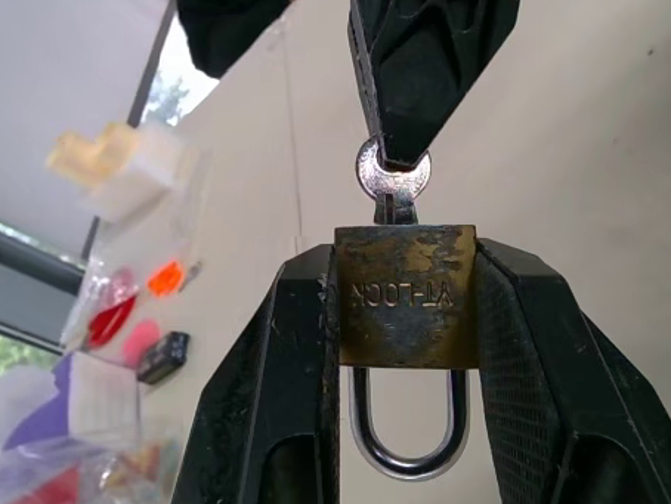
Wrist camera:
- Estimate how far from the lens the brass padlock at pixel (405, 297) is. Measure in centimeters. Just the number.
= 9.5
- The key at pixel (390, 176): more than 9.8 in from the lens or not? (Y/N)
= N.
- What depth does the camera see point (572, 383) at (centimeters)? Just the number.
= 6.3
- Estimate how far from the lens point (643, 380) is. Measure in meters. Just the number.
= 0.065
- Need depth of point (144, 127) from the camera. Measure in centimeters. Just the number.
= 62.8
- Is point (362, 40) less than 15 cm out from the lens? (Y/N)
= Y.
